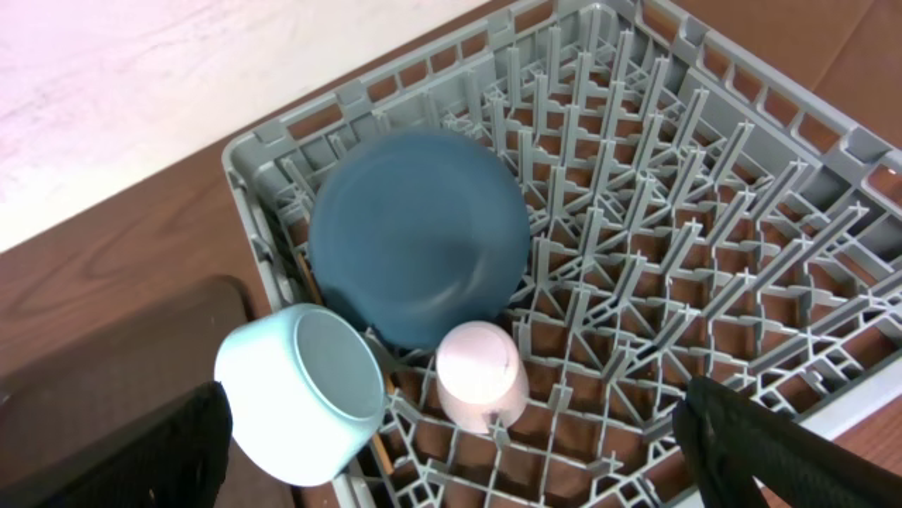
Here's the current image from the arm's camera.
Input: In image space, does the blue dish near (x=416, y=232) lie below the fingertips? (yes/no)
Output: No.
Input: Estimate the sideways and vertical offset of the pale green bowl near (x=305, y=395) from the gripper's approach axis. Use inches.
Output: Go 3.2 in left and 4.4 in down.
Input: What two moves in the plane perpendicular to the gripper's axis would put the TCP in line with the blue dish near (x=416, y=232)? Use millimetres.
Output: It's 26 mm left and 65 mm down.
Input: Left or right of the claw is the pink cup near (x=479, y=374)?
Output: Right!
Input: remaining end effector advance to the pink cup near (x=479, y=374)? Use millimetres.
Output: Estimated 173 mm.
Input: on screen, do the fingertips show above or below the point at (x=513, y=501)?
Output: In the picture, the fingertips are above the point at (x=513, y=501).
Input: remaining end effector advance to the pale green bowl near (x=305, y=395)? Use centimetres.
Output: Close to 13.0 cm.
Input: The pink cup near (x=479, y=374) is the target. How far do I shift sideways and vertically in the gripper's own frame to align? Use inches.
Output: Shift 0.8 in right and 5.1 in down.
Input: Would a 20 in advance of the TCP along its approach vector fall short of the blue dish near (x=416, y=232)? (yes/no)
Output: no
